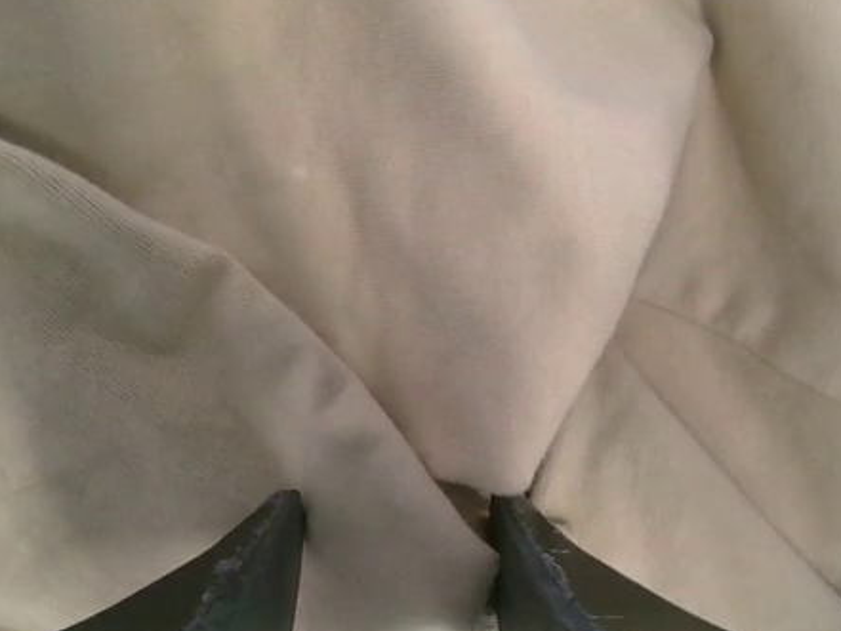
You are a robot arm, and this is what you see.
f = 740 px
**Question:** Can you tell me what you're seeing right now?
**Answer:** I see rumpled tan fabric filling the view, with my gripper's two fingers at the bottom edge.

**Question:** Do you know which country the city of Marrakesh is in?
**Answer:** Marrakesh is in Morocco.

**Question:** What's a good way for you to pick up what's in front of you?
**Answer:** I should pinch a raised fold between my fingers and lift slowly so it doesn't slip or snag.

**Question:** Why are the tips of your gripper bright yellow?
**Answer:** They aren't yellow; they look dark, close to black.

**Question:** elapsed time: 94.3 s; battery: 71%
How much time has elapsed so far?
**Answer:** 94.3 seconds have elapsed.

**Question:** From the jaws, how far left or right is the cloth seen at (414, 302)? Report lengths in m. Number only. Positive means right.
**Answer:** +0.005

